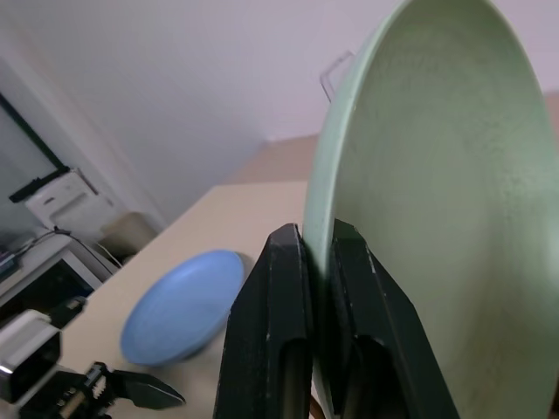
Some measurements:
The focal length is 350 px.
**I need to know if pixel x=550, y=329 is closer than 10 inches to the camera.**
yes

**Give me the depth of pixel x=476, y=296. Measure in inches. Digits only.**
6.5

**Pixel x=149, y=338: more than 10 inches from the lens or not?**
yes

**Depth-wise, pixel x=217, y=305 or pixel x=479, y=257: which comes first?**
pixel x=479, y=257

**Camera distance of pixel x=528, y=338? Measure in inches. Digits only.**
6.4

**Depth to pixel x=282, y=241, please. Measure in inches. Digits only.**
3.0

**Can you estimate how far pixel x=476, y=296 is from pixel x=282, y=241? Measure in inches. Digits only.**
5.4

